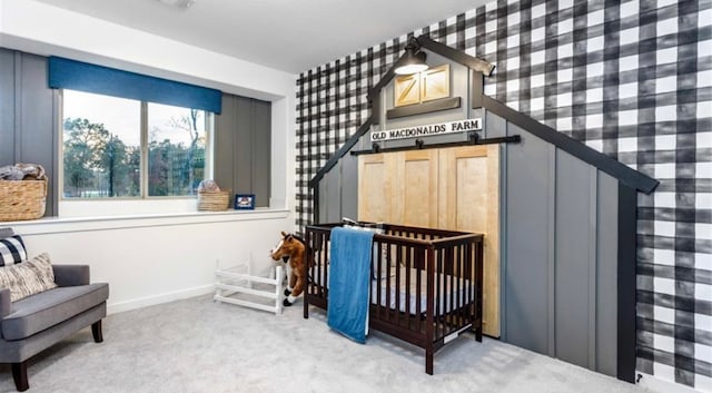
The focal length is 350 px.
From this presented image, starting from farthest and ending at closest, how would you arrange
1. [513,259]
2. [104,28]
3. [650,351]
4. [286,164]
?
[286,164], [104,28], [513,259], [650,351]

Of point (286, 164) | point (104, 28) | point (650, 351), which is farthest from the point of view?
point (286, 164)

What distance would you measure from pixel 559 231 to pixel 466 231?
2.08ft

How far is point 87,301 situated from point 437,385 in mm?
2320

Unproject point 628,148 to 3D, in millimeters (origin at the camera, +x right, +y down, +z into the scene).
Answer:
(1598, -281, 2074)

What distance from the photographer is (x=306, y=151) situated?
435 cm

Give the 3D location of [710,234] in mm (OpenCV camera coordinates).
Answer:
(1842, 197, 1835)

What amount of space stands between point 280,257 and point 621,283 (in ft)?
8.70

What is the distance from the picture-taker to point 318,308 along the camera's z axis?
3273mm

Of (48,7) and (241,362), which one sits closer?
(241,362)

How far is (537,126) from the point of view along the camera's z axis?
239 centimetres

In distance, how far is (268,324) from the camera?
2902 millimetres

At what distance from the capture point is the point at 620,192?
2.06m

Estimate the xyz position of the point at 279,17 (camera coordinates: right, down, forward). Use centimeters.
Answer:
(-63, -149, 293)

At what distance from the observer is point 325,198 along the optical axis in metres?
4.06

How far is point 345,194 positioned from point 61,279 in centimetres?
245

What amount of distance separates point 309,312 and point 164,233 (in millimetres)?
1636

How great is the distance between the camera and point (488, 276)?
2.62m

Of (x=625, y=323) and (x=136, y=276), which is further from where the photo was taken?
(x=136, y=276)

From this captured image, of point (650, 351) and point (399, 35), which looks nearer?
point (650, 351)

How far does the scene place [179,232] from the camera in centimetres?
356

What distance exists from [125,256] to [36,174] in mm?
943

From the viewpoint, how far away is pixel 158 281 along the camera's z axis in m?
3.42
